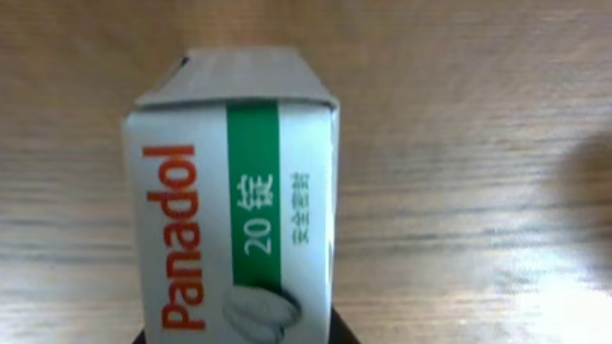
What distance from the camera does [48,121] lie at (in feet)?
0.405

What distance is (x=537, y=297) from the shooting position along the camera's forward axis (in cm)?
16.0

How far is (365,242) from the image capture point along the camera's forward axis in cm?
14.7

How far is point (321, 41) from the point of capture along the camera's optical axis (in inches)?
4.99

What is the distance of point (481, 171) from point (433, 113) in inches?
0.89

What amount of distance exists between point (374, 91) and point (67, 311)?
11.1 centimetres

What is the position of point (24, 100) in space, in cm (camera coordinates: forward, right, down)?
(12.1, -7.4, -1.9)

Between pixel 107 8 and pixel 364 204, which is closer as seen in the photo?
pixel 107 8

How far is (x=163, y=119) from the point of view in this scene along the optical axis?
52 millimetres

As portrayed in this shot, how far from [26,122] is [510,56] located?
0.131 metres

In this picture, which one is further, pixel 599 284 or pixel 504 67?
pixel 599 284

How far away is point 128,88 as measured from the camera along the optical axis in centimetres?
12.4

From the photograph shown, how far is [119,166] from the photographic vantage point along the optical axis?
0.130 meters

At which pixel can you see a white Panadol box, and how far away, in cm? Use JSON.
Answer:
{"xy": [231, 240], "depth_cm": 5.7}

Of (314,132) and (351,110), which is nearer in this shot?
(314,132)

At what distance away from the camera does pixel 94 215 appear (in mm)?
134

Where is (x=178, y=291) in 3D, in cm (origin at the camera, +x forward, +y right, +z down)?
(5.8, -1.5, 1.4)
